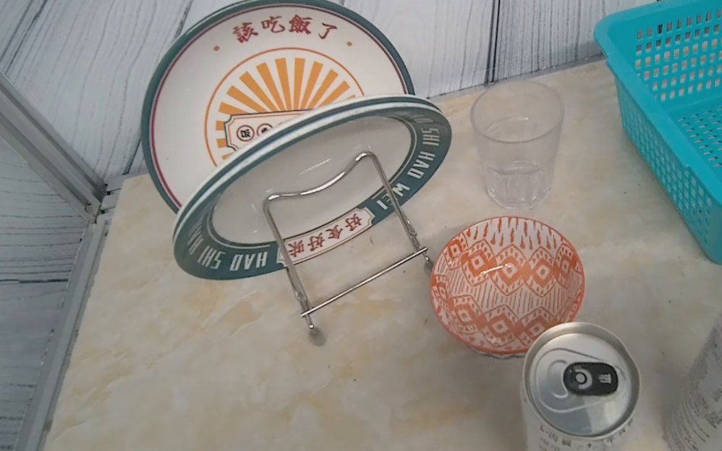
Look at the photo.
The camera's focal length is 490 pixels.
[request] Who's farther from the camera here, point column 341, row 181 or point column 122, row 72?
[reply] point column 122, row 72
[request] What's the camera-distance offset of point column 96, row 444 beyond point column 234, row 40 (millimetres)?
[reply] 80 mm
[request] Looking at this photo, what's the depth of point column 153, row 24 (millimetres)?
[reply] 540 mm
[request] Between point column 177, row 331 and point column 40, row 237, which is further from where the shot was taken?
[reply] point column 40, row 237
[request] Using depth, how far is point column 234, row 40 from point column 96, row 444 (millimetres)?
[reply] 306 mm
